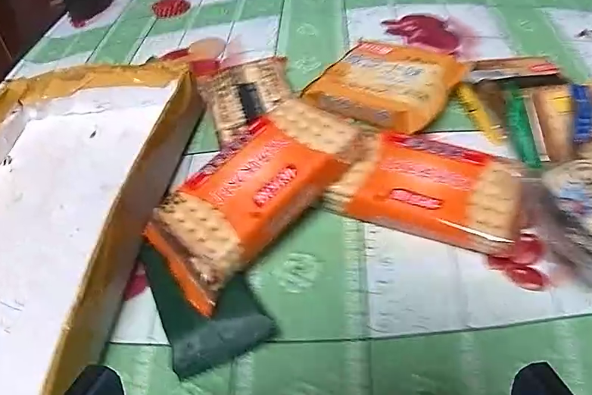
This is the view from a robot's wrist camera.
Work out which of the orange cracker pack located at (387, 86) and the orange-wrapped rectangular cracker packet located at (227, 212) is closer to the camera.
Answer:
orange-wrapped rectangular cracker packet
